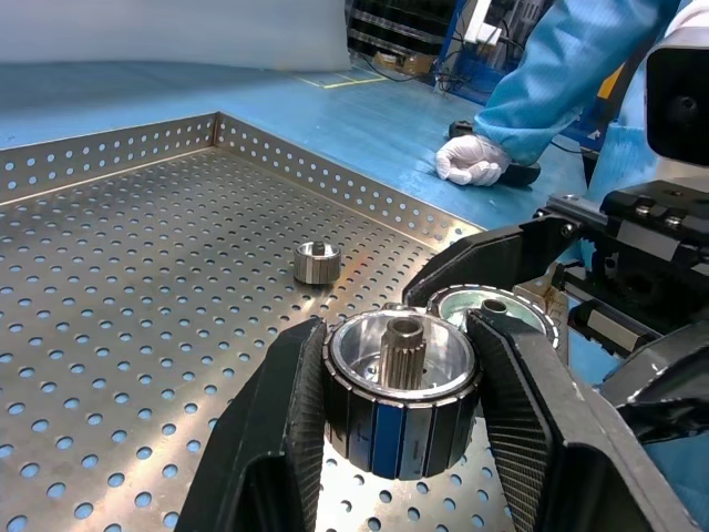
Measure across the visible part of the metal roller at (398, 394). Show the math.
Real size ≈ 2.9 cm
Endpoints: (326, 394), (478, 394)
Size in pixels = 478 - 326 = 152 px
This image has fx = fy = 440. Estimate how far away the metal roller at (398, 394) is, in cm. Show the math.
Distance = focal length * real size / size in pixels = 440 * 2.9 / 152 = 8.4 cm
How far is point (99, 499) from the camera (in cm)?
17.7
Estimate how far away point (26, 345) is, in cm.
22.5
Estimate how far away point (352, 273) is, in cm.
37.1
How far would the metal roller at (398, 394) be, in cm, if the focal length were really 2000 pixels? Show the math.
Distance = focal length * real size / size in pixels = 2000 * 2.9 / 152 = 38.2 cm
